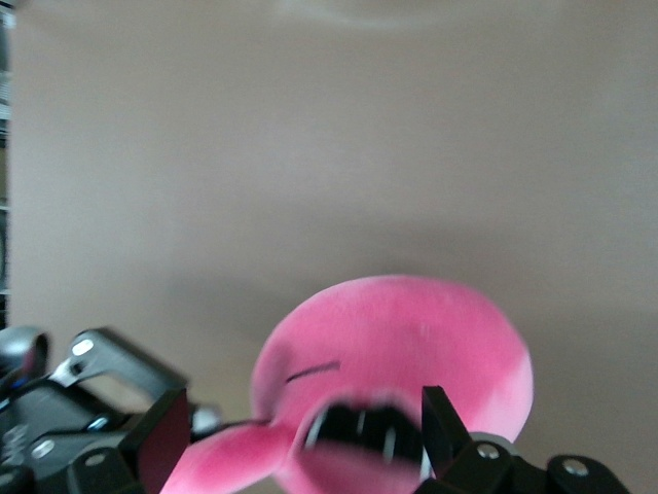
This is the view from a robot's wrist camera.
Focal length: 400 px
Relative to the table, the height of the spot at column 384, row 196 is 0mm.
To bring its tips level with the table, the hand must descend 374mm.
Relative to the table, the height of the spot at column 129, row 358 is 387mm.
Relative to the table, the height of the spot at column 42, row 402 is 416mm.
